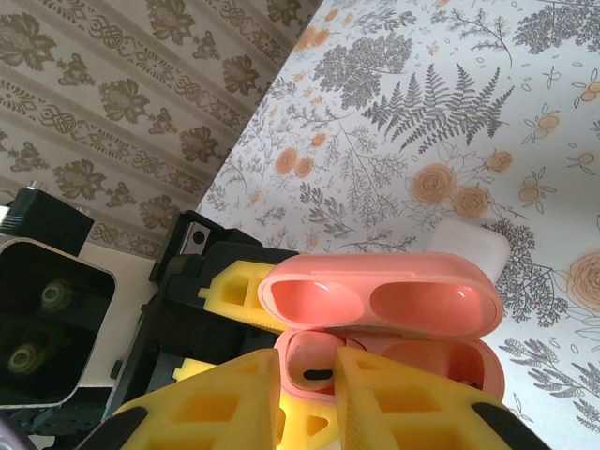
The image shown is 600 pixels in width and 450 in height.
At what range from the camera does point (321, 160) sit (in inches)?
17.54

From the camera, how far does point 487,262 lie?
26.3 cm

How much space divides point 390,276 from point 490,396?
0.099 feet

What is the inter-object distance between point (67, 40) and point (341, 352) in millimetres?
591

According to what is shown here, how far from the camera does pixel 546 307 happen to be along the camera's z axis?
24.3cm

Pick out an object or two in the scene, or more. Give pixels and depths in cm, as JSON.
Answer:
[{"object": "white case", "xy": [473, 245], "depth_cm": 27.2}]

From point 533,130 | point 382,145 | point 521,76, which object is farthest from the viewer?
point 382,145

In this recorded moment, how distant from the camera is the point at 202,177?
67.6 cm

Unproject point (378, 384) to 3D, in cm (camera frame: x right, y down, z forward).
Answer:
(1.5, 3.1, 7.0)

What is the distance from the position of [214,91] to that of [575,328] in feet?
1.938

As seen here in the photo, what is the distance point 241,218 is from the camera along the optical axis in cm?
51.4

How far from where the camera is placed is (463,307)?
88mm

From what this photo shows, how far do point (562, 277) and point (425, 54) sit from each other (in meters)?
0.269

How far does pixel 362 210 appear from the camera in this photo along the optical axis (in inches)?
14.83

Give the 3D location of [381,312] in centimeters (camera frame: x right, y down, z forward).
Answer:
(2.0, 2.2, 9.3)

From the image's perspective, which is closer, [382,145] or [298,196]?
[382,145]

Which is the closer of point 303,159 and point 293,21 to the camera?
point 303,159

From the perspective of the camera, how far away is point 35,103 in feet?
1.634
